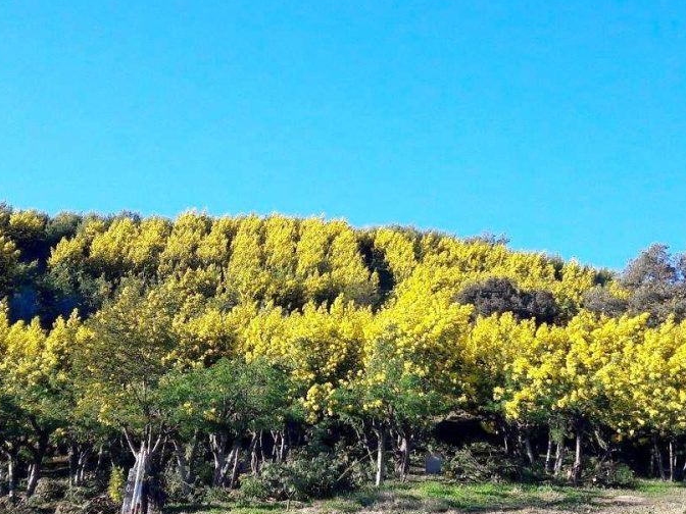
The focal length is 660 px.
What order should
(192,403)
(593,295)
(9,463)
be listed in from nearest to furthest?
(192,403)
(9,463)
(593,295)

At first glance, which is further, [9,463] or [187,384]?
[9,463]

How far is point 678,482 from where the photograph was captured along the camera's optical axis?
34891 millimetres

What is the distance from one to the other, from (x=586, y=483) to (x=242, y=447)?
71.6ft

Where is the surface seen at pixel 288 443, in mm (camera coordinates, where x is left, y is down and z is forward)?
(3176, 10829, 38132)

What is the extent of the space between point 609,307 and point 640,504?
117ft

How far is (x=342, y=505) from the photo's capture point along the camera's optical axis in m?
23.6

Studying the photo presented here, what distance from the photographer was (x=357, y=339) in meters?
37.7

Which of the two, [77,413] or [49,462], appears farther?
[49,462]

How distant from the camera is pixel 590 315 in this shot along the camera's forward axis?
1726 inches

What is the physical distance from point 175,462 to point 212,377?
11716 millimetres

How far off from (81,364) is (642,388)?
2489cm

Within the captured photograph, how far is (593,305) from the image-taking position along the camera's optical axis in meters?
59.6

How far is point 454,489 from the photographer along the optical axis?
2766 cm

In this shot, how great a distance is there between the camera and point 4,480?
124 feet

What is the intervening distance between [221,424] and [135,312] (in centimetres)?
922

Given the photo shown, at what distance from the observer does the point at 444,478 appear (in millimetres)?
31534

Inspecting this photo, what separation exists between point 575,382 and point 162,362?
20.2m

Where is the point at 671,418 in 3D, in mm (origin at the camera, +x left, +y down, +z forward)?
(-15156, 7491, 31054)

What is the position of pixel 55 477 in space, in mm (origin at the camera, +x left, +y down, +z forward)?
(18424, 14184, 41515)

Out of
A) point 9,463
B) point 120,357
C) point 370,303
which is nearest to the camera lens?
point 120,357

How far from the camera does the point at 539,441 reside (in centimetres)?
4577

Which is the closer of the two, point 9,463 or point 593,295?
point 9,463
